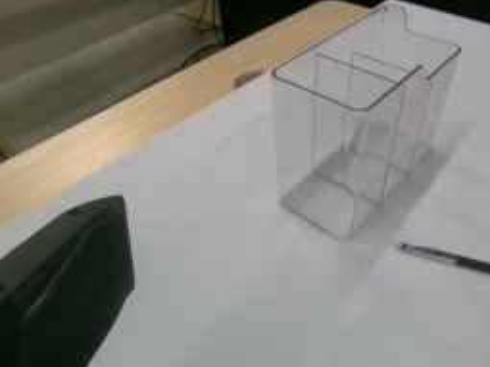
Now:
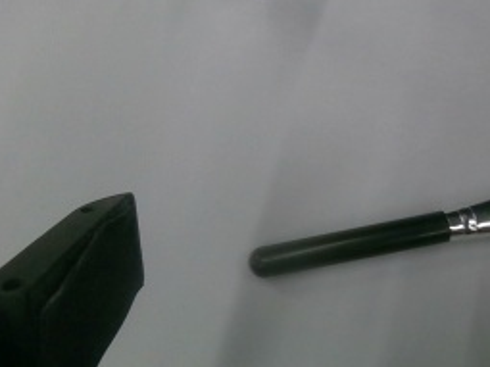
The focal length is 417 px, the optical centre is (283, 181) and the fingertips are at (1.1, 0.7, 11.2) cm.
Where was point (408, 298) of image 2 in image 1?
out of view
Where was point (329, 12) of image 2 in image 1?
[381, 264]
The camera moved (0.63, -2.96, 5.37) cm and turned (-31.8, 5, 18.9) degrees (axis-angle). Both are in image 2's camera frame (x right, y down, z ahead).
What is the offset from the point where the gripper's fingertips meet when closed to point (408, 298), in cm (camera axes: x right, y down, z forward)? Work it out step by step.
Same point in image 1: out of view, so can't triangulate
Depth by eye ≈ 15.3 cm
Right of the camera = (x - centre x) * depth / focal length = (408 - 283) * 15.3 / 417 = 4.6 cm
Down from the camera = (y - centre y) * depth / focal length = (298 - 181) * 15.3 / 417 = 4.3 cm
From the fingertips = (right, down, depth) - fingertips = (4.6, 4.3, 15.3) - (1.1, 0.7, 11.2) = (3.5, 3.6, 4.1) cm
Between the fingers? no
